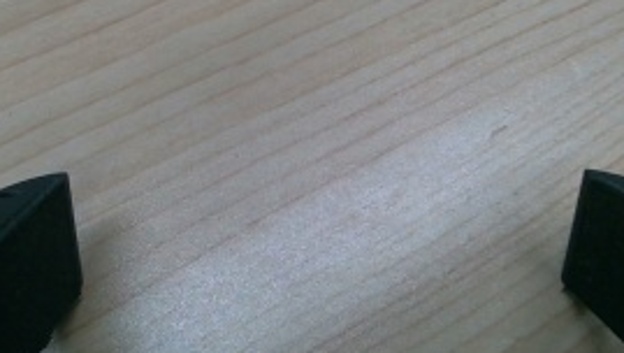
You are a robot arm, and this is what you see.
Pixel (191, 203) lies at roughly 5.2 in from the camera.
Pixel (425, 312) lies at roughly 5.0 in from the camera.
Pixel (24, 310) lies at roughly 2.9 in from the camera.
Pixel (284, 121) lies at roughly 5.7 in from the camera.
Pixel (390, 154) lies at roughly 5.6 in from the camera.
